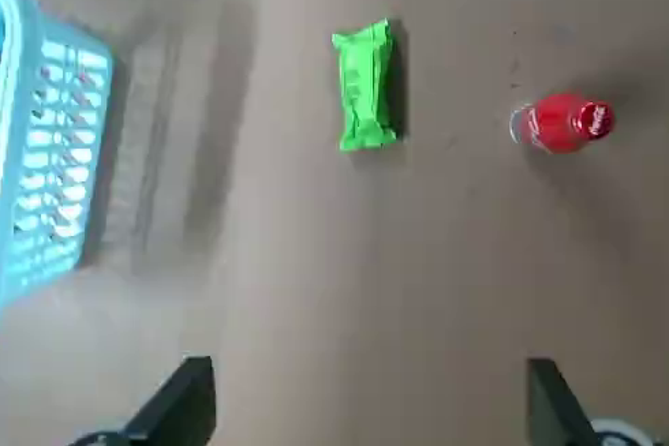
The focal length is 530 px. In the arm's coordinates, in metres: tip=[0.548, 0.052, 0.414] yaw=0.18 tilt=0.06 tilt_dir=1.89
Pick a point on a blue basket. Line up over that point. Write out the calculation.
Blue basket: at (38, 74)
Going straight down, the gripper lands at: (400, 209)
Offset right in the picture: about -0.285 m
Offset up in the picture: about 0.126 m
Picture right, in the arm's axes = (cos(yaw), sin(yaw)) = (cos(0.18), sin(0.18)) = (0.984, 0.179)
Picture up, in the arm's axes = (-sin(yaw), cos(yaw)) = (-0.179, 0.984)
Move = offset right * picture right + offset up * picture up = -0.285 * (0.984, 0.179) + 0.126 * (-0.179, 0.984) = (-0.303, 0.073) m
New position = tip + move = (0.548, 0.052) + (-0.303, 0.073) = (0.245, 0.125) m
Distance to move = sqrt((-0.303)^2 + 0.073^2) = 0.312 m
Lined up already (within 0.02 m)? 0.312 >= 0.02, so no
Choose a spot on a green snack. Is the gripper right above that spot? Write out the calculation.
Green snack: at (366, 49)
Going straight down, the gripper lands at: (400, 209)
Offset right in the picture: about -0.032 m
Offset up in the picture: about 0.161 m
Picture right, in the arm's axes = (cos(yaw), sin(yaw)) = (cos(0.18), sin(0.18)) = (0.984, 0.179)
Picture up, in the arm's axes = (-sin(yaw), cos(yaw)) = (-0.179, 0.984)
Move = offset right * picture right + offset up * picture up = -0.032 * (0.984, 0.179) + 0.161 * (-0.179, 0.984) = (-0.060, 0.153) m
New position = tip + move = (0.548, 0.052) + (-0.060, 0.153) = (0.488, 0.205) m
Distance to move = sqrt((-0.060)^2 + 0.153^2) = 0.164 m
Lined up (within 0.02 m)? 0.164 >= 0.02, so no
